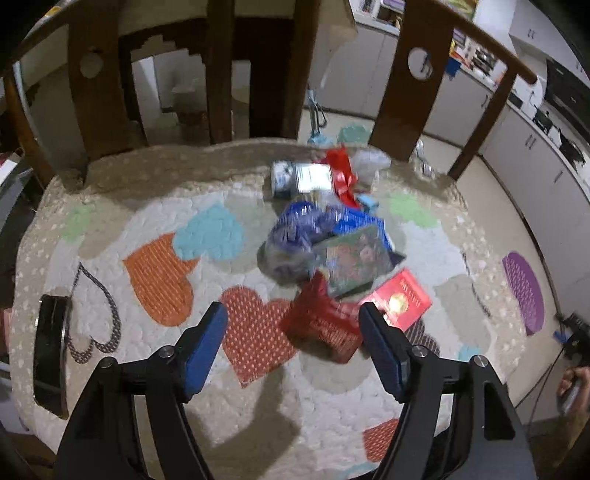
<question>distance from camera to the heart-patterned tablecloth near (x=155, y=281)?</question>
<answer>8.5 in</answer>
<question>In the actual world, the heart-patterned tablecloth near (x=155, y=281) is how far from the picture packet near (x=354, y=262)?</question>
<answer>8.5 in</answer>
<question>Which is the far one, the flat red pack near (x=402, y=301) or the surface at (x=343, y=395)?</question>
<answer>The flat red pack near (x=402, y=301)</answer>
<question>Depth-wise, which is further back, the can near (x=284, y=177) or the blue bag near (x=299, y=229)?</question>
<answer>The can</answer>
<question>I'd like to know the distance between the red box near (x=321, y=325) and the blue bag near (x=299, y=229).</question>
<answer>3.5 in</answer>
